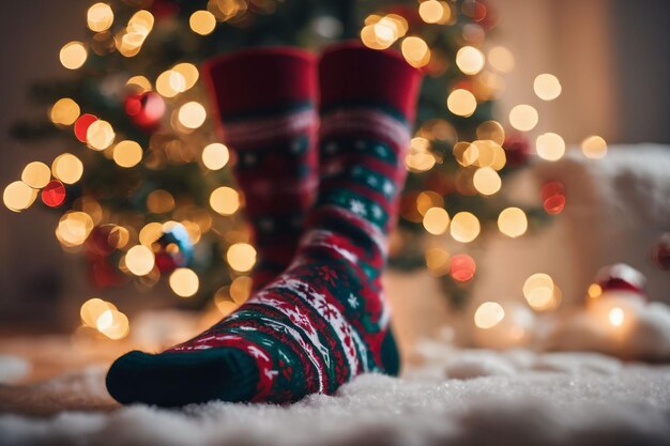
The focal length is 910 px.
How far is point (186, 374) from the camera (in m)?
0.611
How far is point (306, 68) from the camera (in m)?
0.940
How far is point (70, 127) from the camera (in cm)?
126.7
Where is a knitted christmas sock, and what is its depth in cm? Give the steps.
Pixel: (322, 273)
Opposite edges: (232, 398), (419, 74)
Size in the image = sqrt((419 - 232)**2 + (398 - 74)**2) = 374 px
Actual size ~ 31.8 cm
Distance from the camera = focal length * actual size / size in the image = 910 * 31.8 / 374 = 77.4 cm
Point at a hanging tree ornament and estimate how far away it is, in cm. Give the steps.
Pixel: (145, 109)
Opposite edges: (130, 94), (160, 124)
Size in the image = sqrt((160 - 130)**2 + (124 - 94)**2) = 42 px
Actual size ~ 5.3 cm
Distance from the camera = focal length * actual size / size in the image = 910 * 5.3 / 42 = 114.8 cm
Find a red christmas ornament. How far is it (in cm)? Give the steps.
Pixel: (621, 279)
Opposite edges: (596, 274), (645, 282)
Size in the image = sqrt((645 - 596)**2 + (282 - 274)**2) = 50 px
Actual size ~ 5.7 cm
Distance from the camera = focal length * actual size / size in the image = 910 * 5.7 / 50 = 103.7 cm
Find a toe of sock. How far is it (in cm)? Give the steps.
Pixel: (183, 377)
Opposite edges: (106, 380), (257, 374)
Size in the image = sqrt((257 - 106)**2 + (380 - 374)**2) = 151 px
Actual size ~ 10.2 cm
Distance from the camera = focal length * actual size / size in the image = 910 * 10.2 / 151 = 61.5 cm
